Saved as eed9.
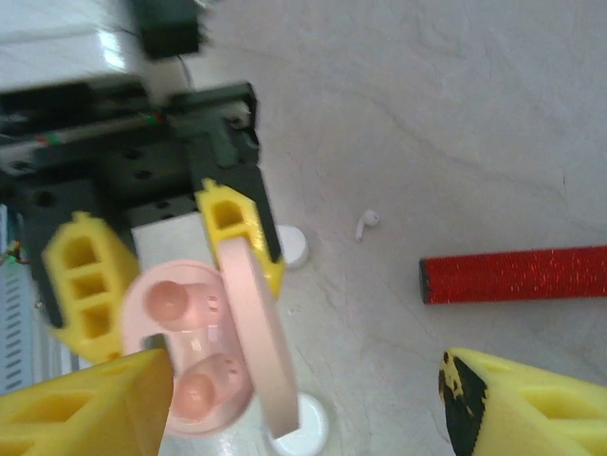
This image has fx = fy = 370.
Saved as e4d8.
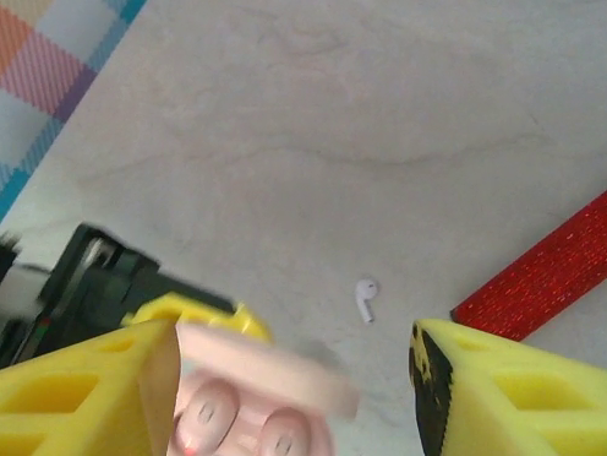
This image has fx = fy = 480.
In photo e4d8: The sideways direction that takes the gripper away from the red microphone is left.
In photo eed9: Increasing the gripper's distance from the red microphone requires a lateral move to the left.
